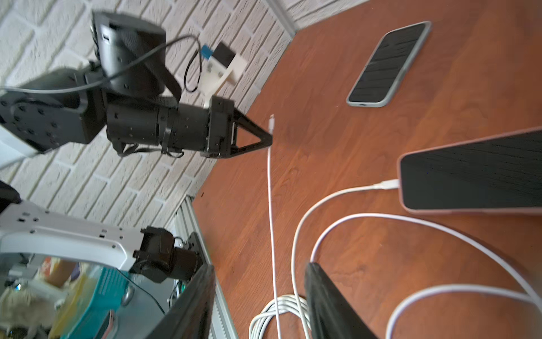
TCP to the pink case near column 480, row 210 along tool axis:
3.2 in
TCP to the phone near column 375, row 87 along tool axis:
11.2 in
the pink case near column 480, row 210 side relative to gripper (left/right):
right
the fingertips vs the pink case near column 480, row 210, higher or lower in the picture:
lower
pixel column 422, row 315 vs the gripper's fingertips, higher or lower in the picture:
lower
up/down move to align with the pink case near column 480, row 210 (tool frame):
1.0 in down
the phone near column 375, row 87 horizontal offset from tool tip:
7.5 in right
